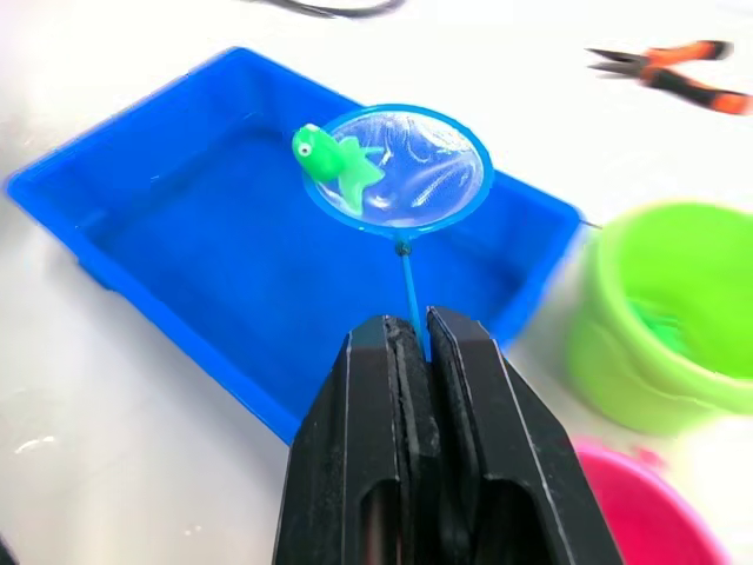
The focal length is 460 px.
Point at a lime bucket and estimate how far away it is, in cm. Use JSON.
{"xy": [660, 346], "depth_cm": 18.5}
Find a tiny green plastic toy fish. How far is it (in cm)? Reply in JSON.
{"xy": [327, 159], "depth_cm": 18.1}
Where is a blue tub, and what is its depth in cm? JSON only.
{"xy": [179, 203], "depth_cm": 34.8}
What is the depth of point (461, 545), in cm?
6.0
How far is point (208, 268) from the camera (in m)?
0.312
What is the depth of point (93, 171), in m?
0.309
